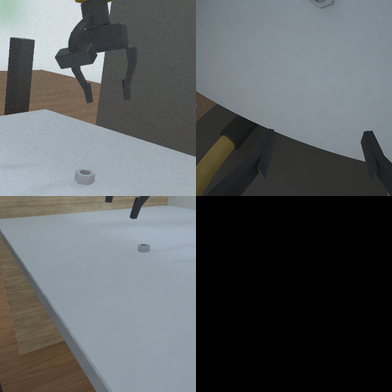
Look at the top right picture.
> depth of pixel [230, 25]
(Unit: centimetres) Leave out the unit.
20.2
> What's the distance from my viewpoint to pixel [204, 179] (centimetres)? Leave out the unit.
30.2
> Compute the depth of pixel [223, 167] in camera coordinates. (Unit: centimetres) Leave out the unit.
44.7
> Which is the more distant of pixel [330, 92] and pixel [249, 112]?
pixel [249, 112]
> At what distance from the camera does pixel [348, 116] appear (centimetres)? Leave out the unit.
19.7
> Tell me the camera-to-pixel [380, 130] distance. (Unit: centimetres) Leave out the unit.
18.4
